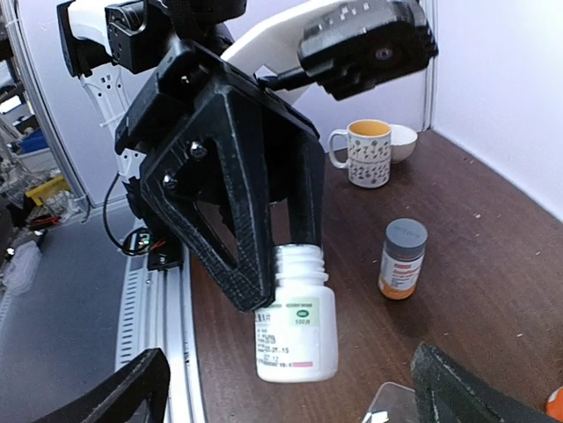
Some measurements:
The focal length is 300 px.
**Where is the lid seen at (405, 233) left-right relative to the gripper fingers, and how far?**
14.0 centimeters right to line up with the lid seen at (405, 233).

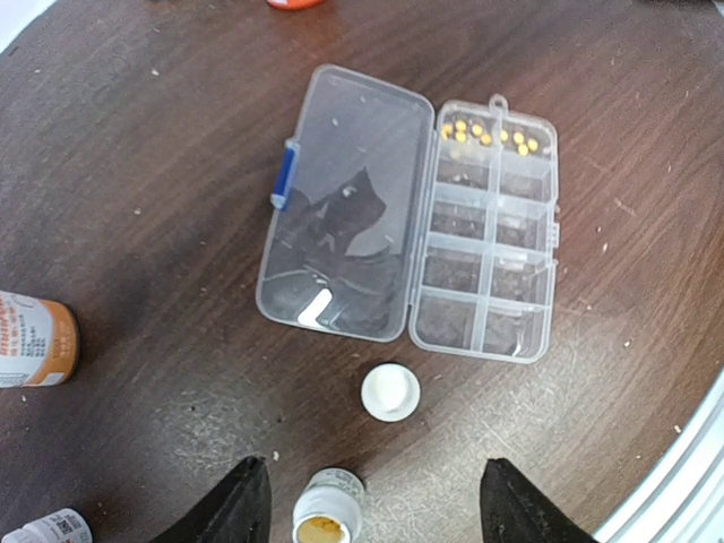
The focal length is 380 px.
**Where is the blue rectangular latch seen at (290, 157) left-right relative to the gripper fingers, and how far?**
3.9 centimeters left to line up with the blue rectangular latch seen at (290, 157).

